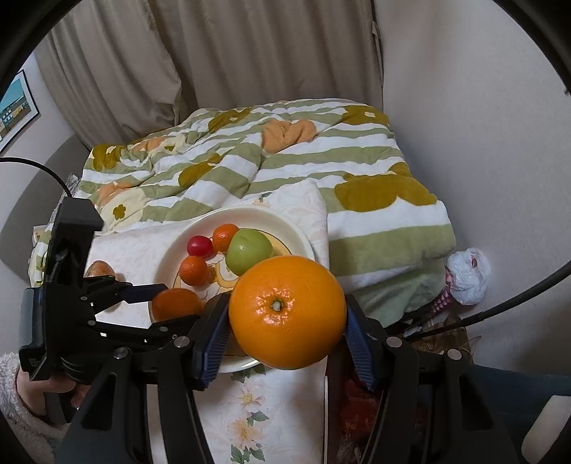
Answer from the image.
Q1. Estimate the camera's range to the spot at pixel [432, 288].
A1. 18.1 in.

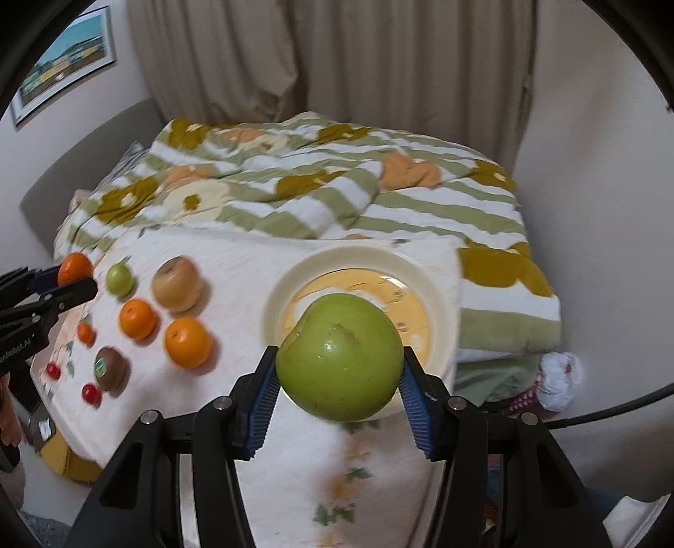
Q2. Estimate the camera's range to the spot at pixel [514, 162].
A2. 36.4 in.

